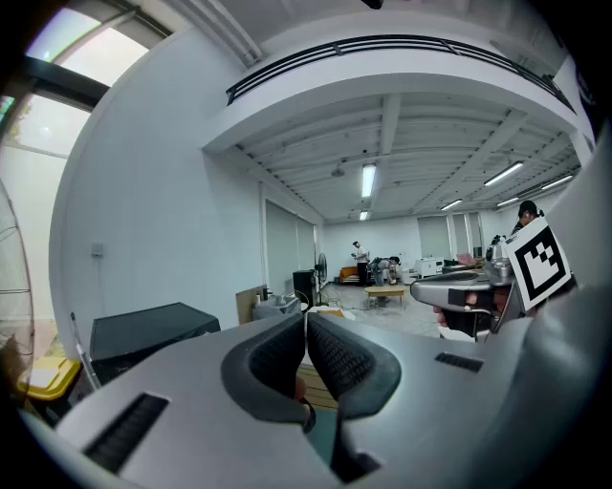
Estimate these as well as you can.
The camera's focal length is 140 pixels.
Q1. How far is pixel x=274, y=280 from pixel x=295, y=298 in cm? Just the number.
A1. 94

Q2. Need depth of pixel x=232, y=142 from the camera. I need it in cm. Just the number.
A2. 139

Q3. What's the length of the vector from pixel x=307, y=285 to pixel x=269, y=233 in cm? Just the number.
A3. 142

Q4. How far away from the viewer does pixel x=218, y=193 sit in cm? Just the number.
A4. 163

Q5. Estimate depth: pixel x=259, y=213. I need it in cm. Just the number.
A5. 243

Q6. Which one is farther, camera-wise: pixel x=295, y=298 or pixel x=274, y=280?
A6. pixel x=274, y=280

